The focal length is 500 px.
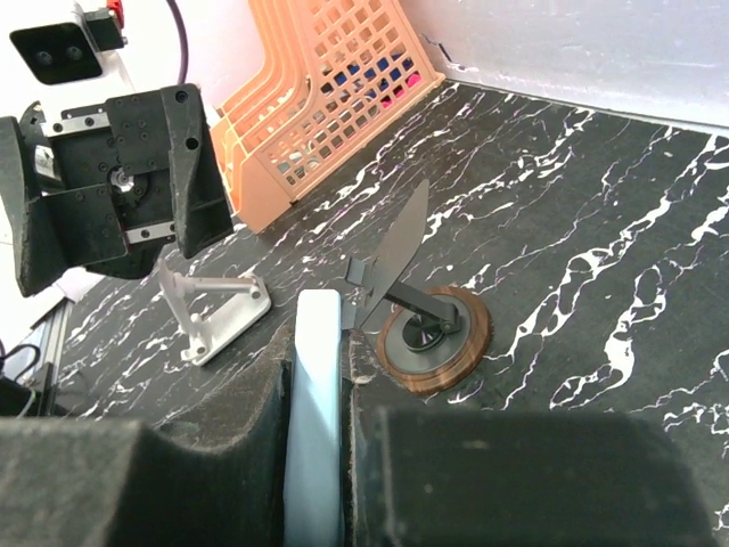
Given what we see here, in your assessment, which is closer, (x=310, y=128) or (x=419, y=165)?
(x=419, y=165)

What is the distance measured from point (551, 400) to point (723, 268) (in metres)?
0.126

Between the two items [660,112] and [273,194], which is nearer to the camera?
[660,112]

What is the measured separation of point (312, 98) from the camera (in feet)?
1.990

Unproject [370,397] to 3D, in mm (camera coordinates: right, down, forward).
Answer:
(1, 23, 91)

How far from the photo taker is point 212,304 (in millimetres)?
610

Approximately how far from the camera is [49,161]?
0.324 metres

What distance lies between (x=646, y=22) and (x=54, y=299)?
3.367ft

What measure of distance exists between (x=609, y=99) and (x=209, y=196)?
14.08 inches

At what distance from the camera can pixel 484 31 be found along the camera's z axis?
0.547m

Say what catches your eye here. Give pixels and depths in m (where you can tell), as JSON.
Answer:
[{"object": "phone", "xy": [316, 399], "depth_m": 0.110}, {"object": "silver stand", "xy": [211, 302]}, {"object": "round wooden-base stand", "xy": [429, 331], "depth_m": 0.370}]

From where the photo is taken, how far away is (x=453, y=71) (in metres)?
0.645

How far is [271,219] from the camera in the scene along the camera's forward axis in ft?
2.175

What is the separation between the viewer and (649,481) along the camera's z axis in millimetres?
32

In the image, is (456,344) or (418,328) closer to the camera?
(456,344)

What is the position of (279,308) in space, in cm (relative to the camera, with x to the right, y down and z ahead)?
(-9.1, 3.7, 52.4)

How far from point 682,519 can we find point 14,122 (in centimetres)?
36.5

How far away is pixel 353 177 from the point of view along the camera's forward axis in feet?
2.032
